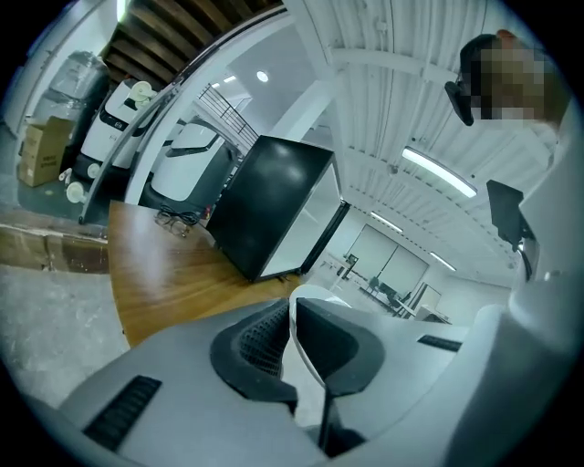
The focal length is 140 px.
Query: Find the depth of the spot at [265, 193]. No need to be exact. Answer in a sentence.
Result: Measured from the camera, the spot at [265, 193] is 20 inches away.
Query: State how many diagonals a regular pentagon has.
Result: A regular pentagon has five diagonals.
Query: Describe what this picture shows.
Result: A wide-angle view from a gripper shows a wooden surface with a large dark box-like object on it, in a bright indoor space with white-and-black machines to the left and a white ribbed ceiling with strip lights above.
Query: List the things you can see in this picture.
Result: In view are a gripper, a wooden table, a black box-like object with a pale open side, a cardboard box, white-and-black machines and ceiling lights.
